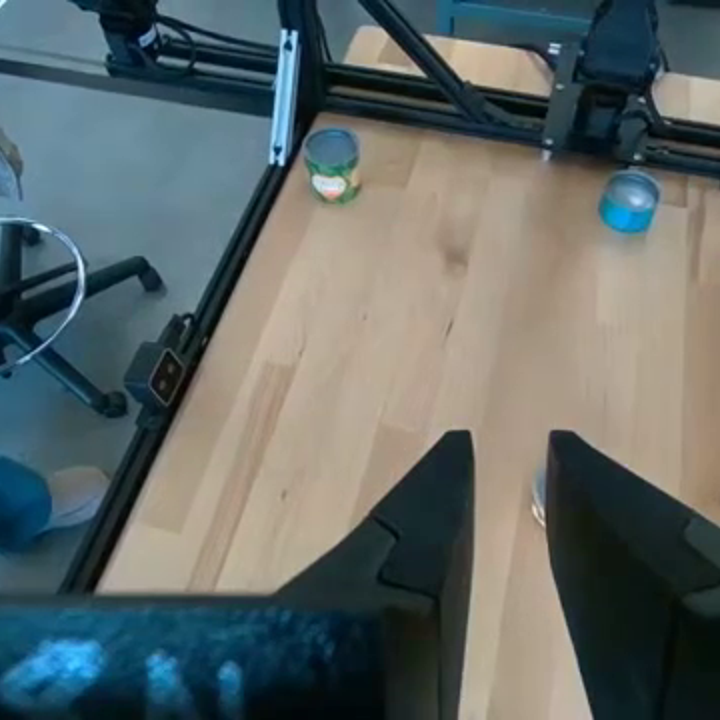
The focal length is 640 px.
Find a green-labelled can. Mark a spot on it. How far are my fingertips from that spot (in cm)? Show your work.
Where the fingertips would meet: at (493, 462), depth ≈ 10.9 cm
Green-labelled can: at (331, 147), depth ≈ 72.2 cm
Ahead = object depth - fingertip depth = 72.2 - 10.9 = 61.3 cm
Right of the fingertips ≈ -12.3 cm
Down from the fingertips ≈ -25.0 cm
Straight-line distance = √(ahead² + right² + down²) = √(61.3² + (-12.3)² + (-25.0)²) = 67.3 cm
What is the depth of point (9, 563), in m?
1.247
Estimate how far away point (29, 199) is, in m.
1.803
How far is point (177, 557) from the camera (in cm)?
54.7
